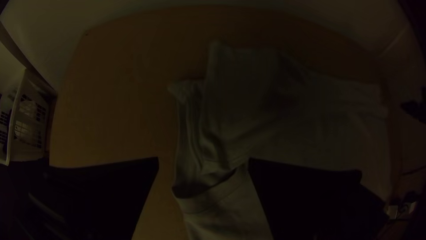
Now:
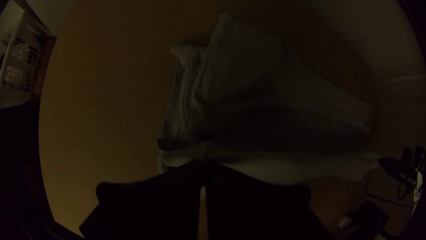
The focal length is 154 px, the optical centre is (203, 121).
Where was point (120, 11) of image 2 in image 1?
[113, 61]
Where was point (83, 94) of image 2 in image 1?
[89, 147]
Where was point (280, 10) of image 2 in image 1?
[266, 24]
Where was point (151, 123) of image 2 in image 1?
[162, 169]
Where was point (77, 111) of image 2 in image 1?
[85, 165]
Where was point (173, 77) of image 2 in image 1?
[177, 117]
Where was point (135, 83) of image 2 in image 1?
[139, 131]
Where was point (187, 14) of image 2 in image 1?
[178, 52]
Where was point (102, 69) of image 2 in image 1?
[104, 121]
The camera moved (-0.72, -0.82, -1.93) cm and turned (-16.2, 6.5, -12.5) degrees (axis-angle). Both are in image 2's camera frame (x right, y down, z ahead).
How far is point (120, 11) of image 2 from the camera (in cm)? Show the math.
Same point in image 1: (113, 61)
Lens distortion: too large to triangulate
Estimated depth ≈ 19.0 cm
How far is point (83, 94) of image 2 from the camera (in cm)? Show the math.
Same point in image 1: (89, 147)
Lens distortion: too large to triangulate
Estimated depth ≈ 18.3 cm
